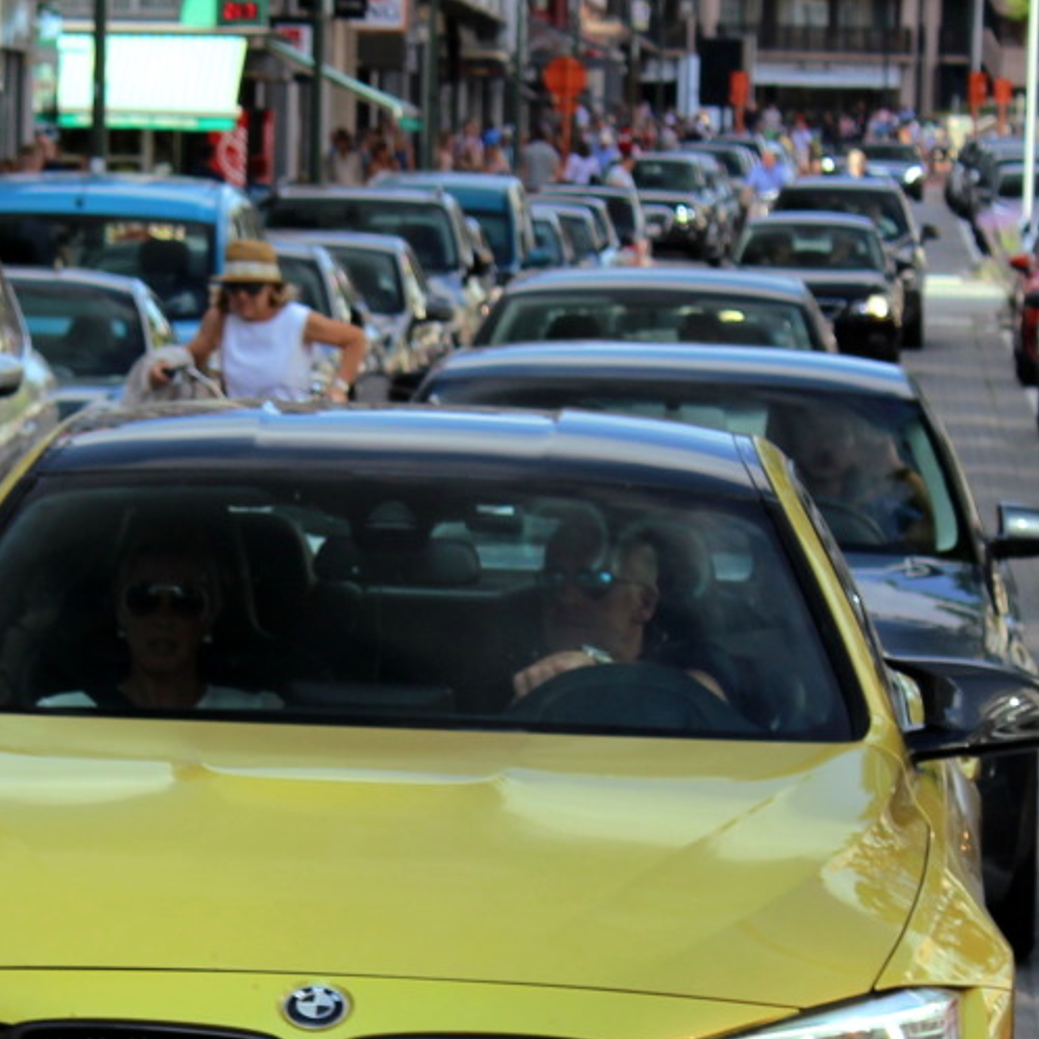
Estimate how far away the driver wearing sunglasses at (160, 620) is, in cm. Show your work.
Edge pixels: (36, 704), (283, 704)
True size: about 39.1 cm
Size in the image = 283 - 36 = 247 px
Focal length: about 4670 px
Distance from the camera = focal length * true size / size in the image = 4670 * 39.1 / 247 = 739.3 cm
